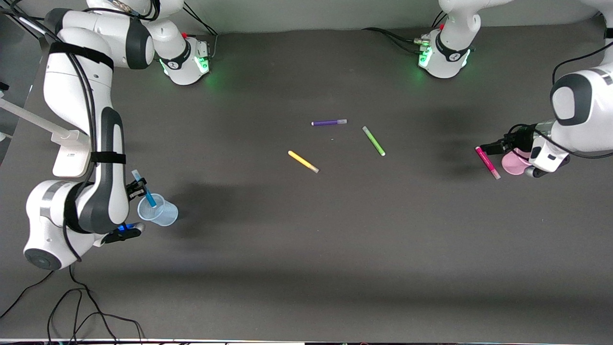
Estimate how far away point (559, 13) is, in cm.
125.6
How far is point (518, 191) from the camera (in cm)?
105.2
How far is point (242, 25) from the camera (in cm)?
133.0
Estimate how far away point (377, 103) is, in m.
1.202
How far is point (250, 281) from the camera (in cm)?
99.4
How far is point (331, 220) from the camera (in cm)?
105.4
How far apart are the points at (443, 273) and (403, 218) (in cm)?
20.1
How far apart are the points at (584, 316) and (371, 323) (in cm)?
62.1
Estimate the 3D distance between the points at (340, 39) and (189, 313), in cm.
116.6
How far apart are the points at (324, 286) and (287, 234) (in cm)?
20.6
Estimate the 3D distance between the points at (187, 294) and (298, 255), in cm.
37.0
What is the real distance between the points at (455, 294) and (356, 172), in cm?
48.9
